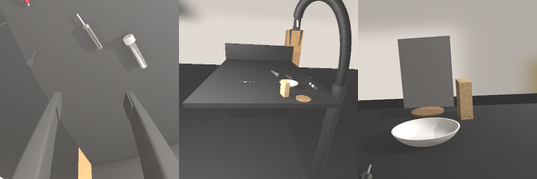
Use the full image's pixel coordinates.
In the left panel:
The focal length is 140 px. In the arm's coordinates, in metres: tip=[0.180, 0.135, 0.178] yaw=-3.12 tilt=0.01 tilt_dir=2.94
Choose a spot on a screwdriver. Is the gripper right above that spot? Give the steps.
Screwdriver: at (91, 35)
Where the gripper would land: (86, 37)
Gap right in the image ≈ 0.013 m
Gap up in the image ≈ 0.008 m
Image right, in the arm's axes = (cos(yaw), sin(yaw)) = (cos(-3.12), sin(-3.12)) = (-1.000, -0.022)
Image up, in the arm's axes = (-sin(yaw), cos(yaw)) = (0.022, -1.000)
Move = gap right × image right + gap up × image up = 0.013 × (-1.000, -0.022) + 0.008 × (0.022, -1.000) = (-0.013, -0.008) m
Goal = tip + move = (0.180, 0.135) + (-0.013, -0.008) = (0.167, 0.127) m
Length of the move = √((-0.013)² + (-0.008)²) = 0.015 m
Lined up (within 0.02 m)? 0.015 < 0.02, so yes
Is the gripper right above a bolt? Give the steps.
Bolt: at (135, 49)
Where the gripper would land: (86, 37)
Gap right in the image ≈ 0.134 m
Gap up in the image ≈ -0.024 m
Image right, in the arm's axes = (cos(yaw), sin(yaw)) = (cos(-3.12), sin(-3.12)) = (-1.000, -0.022)
Image up, in the arm's axes = (-sin(yaw), cos(yaw)) = (0.022, -1.000)
Move = gap right × image right + gap up × image up = 0.134 × (-1.000, -0.022) + (-0.024) × (0.022, -1.000) = (-0.135, 0.021) m
Goal = tip + move = (0.180, 0.135) + (-0.135, 0.021) = (0.045, 0.156) m
Length of the move = √((-0.135)² + 0.021²) = 0.137 m
Lined up (within 0.02 m)? 0.137 ≥ 0.02, so no
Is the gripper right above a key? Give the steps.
Key: at (31, 60)
Where the gripper would land: (86, 37)
Gap right in the image ≈ -0.165 m
Gap up in the image ≈ -0.063 m
Image right, in the arm's axes = (cos(yaw), sin(yaw)) = (cos(-3.12), sin(-3.12)) = (-1.000, -0.022)
Image up, in the arm's axes = (-sin(yaw), cos(yaw)) = (0.022, -1.000)
Move = gap right × image right + gap up × image up = -0.165 × (-1.000, -0.022) + (-0.063) × (0.022, -1.000) = (0.164, 0.067) m
Goal = tip + move = (0.180, 0.135) + (0.164, 0.067) = (0.344, 0.202) m
Length of the move = √(0.164² + 0.067²) = 0.177 m
Lined up (within 0.02 m)? 0.177 ≥ 0.02, so no
